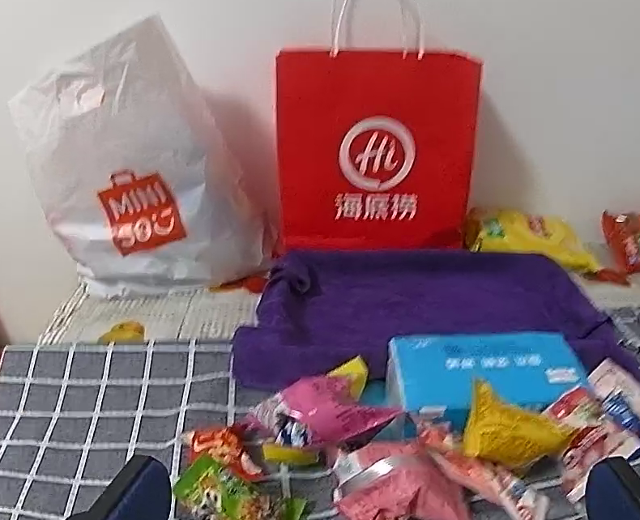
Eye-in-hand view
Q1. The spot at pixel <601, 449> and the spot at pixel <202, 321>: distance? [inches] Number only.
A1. 16.3

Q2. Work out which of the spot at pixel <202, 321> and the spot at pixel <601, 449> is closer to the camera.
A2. spot at pixel <601, 449>

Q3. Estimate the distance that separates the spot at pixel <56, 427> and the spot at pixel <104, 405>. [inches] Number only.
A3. 2.0

